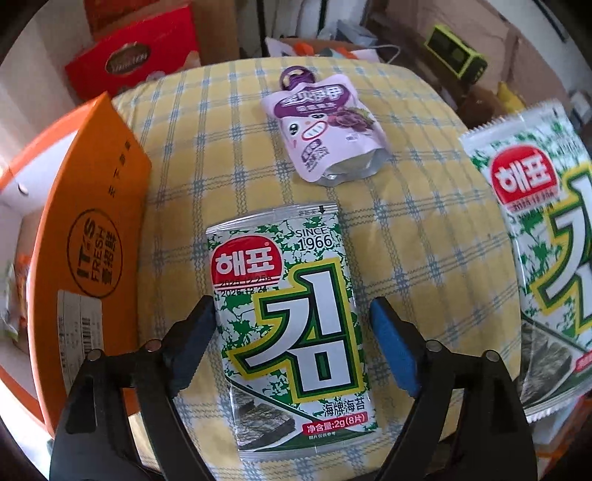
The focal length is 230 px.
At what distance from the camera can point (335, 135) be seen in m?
0.127

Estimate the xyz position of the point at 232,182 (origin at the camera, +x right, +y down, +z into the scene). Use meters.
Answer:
(-0.041, -0.037, 0.146)

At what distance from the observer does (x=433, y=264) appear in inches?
5.25

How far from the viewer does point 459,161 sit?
0.171 meters

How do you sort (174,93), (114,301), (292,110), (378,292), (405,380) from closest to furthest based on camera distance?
(405,380), (114,301), (378,292), (292,110), (174,93)

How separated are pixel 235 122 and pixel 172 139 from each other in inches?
2.21

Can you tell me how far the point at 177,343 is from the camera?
72 mm

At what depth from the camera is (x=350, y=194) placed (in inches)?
5.80

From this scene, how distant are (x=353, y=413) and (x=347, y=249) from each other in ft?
0.302

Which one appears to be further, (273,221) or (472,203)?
(472,203)

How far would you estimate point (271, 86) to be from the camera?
18.8 centimetres

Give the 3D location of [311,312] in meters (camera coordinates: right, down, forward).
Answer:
(0.008, 0.035, 0.102)

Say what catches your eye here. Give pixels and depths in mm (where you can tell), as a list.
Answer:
- yellow checked cloth [407, 229]: 141 mm
- orange carton [93, 241]
- seaweed snack packet [292, 326]: 100 mm
- purple drink pouch [326, 130]: 130 mm

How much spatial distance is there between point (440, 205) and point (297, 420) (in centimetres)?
17.2

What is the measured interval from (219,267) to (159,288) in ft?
0.153

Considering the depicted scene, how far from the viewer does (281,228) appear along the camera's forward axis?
11.7 cm

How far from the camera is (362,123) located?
0.136 m

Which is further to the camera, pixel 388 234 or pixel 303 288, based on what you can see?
pixel 388 234
